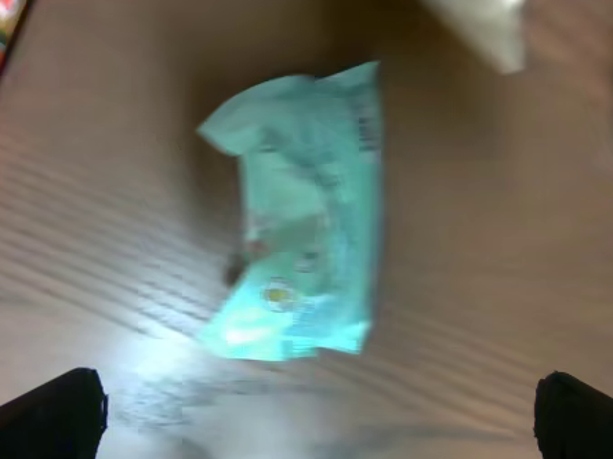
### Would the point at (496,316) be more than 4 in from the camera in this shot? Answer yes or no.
Yes.

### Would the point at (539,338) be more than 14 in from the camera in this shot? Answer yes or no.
No.

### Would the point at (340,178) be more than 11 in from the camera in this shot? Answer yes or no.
No.

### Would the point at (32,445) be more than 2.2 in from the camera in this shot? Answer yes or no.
Yes.

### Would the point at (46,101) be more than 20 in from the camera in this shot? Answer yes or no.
No.

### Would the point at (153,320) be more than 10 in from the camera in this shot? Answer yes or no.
No.

